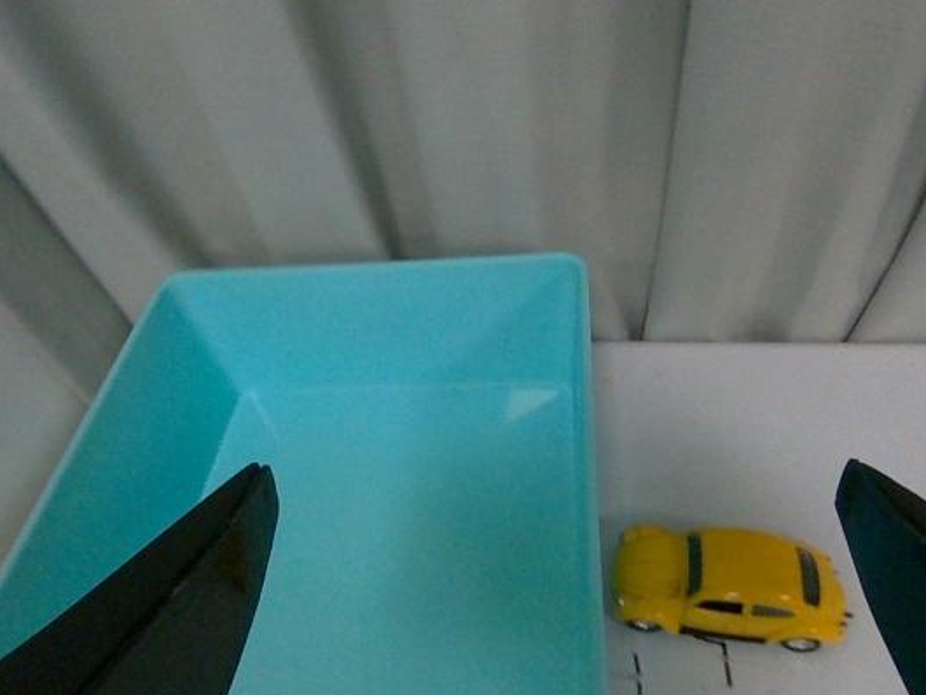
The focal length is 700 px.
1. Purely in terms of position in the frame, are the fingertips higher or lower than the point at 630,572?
higher
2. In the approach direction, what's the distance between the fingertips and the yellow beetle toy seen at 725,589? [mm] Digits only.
126
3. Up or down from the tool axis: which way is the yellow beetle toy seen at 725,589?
down
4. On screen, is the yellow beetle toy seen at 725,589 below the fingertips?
yes
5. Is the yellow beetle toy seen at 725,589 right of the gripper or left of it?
right
